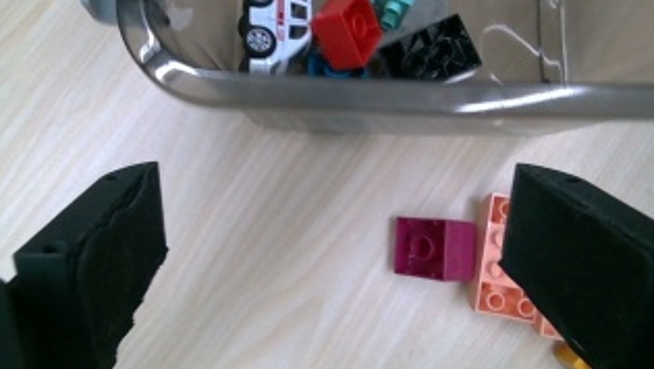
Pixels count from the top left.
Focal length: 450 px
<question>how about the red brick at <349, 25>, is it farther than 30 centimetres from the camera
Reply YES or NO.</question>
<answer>NO</answer>
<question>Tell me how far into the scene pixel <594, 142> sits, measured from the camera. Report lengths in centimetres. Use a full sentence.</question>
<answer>The distance from the camera to pixel <594, 142> comes out to 27.5 centimetres.</answer>
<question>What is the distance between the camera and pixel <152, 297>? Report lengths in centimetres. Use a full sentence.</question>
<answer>The range from the camera to pixel <152, 297> is 25.6 centimetres.</answer>
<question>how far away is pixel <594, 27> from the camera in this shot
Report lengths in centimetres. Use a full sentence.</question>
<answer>The depth at pixel <594, 27> is 28.1 centimetres.</answer>
